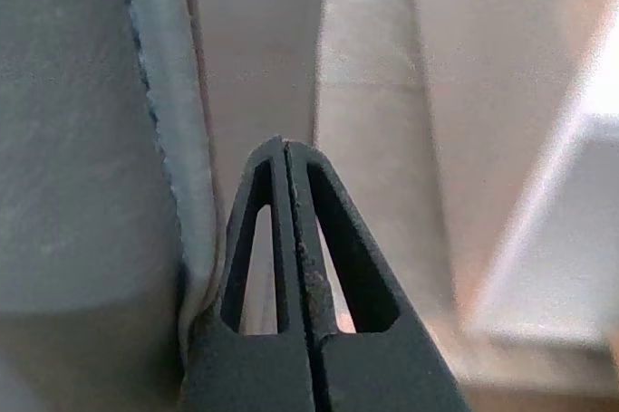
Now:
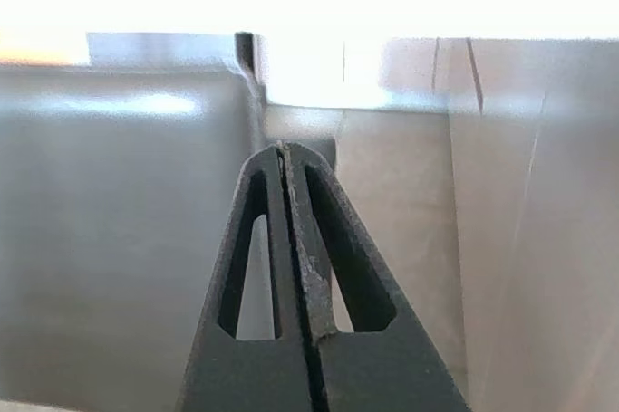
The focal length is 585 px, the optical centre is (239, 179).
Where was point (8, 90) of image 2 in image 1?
out of view
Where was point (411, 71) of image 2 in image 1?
out of view
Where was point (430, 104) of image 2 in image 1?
out of view
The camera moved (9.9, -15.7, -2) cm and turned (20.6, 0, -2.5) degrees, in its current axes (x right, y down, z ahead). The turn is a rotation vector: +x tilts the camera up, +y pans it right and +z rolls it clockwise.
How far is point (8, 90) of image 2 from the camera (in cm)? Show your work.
In image 1: out of view, so can't triangulate
Estimated depth ≈ 31.6 cm
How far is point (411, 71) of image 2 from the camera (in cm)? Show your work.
In image 1: out of view, so can't triangulate
Estimated depth ≈ 208.4 cm
